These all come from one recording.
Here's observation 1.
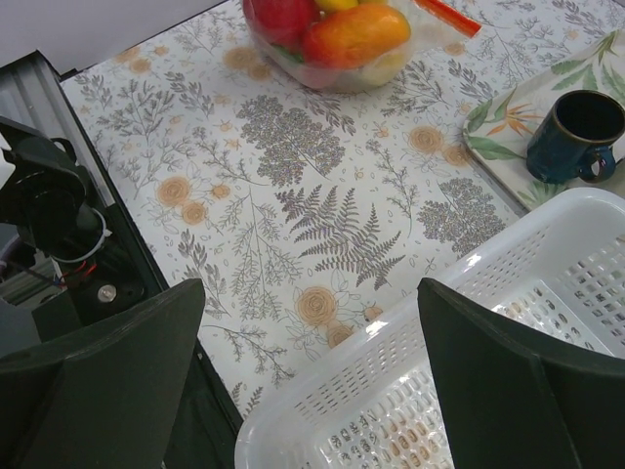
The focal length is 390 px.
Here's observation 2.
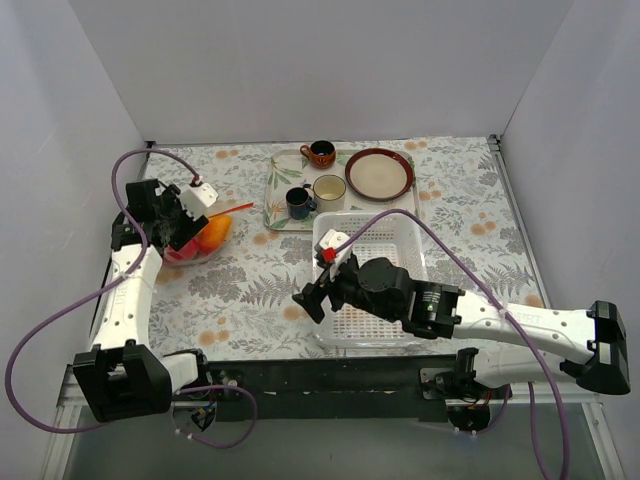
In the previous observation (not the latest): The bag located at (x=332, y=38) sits 387 mm from the camera.
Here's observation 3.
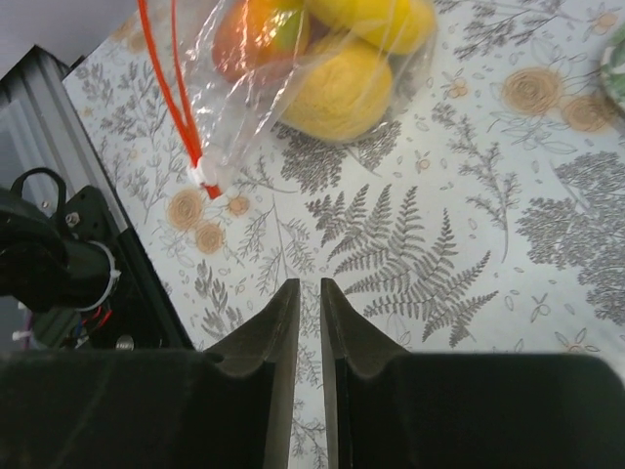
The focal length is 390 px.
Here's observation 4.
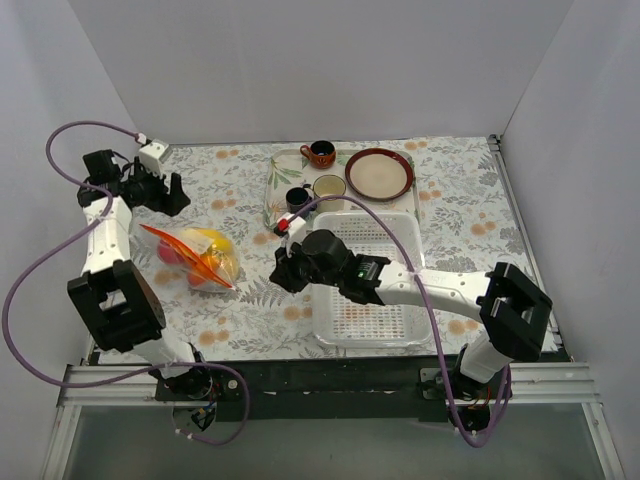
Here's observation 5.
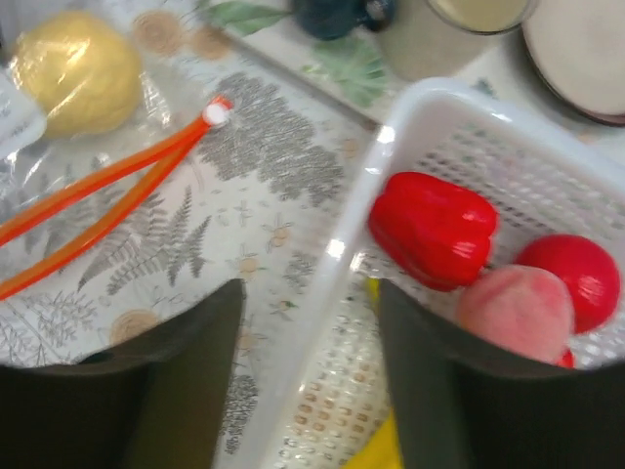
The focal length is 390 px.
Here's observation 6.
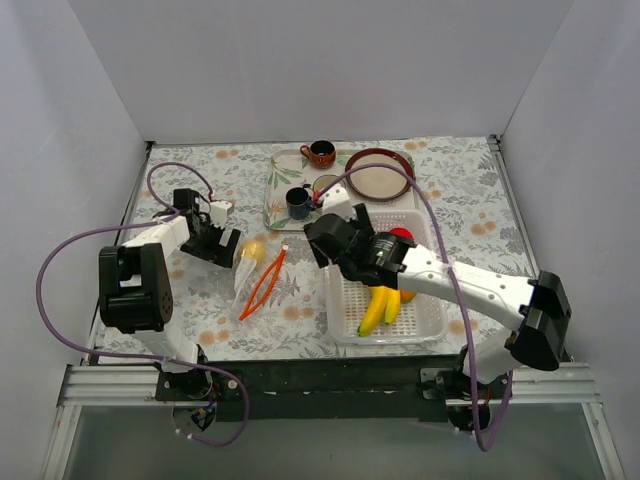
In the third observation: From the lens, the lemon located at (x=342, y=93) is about 250 mm away.
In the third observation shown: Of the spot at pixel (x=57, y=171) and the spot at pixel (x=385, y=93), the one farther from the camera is the spot at pixel (x=57, y=171).
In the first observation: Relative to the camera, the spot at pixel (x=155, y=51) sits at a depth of 544 mm.
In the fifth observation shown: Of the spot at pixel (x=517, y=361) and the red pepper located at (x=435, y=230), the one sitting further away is the red pepper located at (x=435, y=230).
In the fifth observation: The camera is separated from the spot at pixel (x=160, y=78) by 301 mm.
